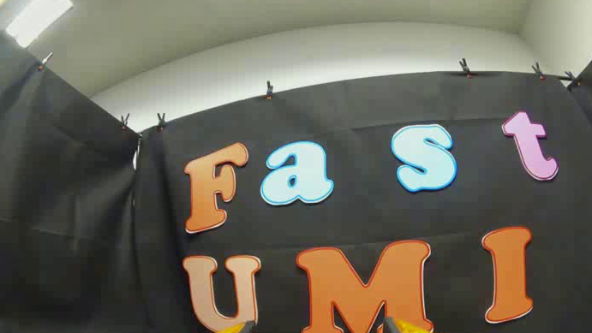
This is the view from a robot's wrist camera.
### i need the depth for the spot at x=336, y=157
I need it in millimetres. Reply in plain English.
The z-distance from the camera to the spot at x=336, y=157 is 845 millimetres.

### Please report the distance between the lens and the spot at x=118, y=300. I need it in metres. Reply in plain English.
The spot at x=118, y=300 sits 0.769 metres from the camera.

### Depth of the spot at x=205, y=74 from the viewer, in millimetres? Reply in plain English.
Seen from the camera, the spot at x=205, y=74 lies at a depth of 1611 millimetres.

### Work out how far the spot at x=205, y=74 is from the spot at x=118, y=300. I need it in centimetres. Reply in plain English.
The distance separating the spot at x=205, y=74 and the spot at x=118, y=300 is roughly 148.6 centimetres.

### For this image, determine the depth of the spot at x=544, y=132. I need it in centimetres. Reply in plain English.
The spot at x=544, y=132 has a depth from the camera of 65.2 centimetres.

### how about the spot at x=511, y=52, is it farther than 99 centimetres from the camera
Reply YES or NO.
YES.

